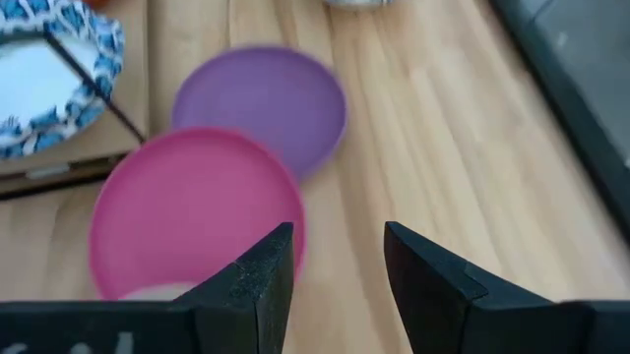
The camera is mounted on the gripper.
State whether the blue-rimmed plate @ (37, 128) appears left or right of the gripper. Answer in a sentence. To line up with the blue-rimmed plate @ (37, 128), the gripper must shift left.
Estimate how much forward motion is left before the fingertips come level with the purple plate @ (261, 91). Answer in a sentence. Moving straight along its axis, the tool tip reaches the level of the purple plate @ (261, 91) after 30.8 cm.
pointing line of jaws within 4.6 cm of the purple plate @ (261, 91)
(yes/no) no
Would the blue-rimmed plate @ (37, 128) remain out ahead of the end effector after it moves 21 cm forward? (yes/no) no
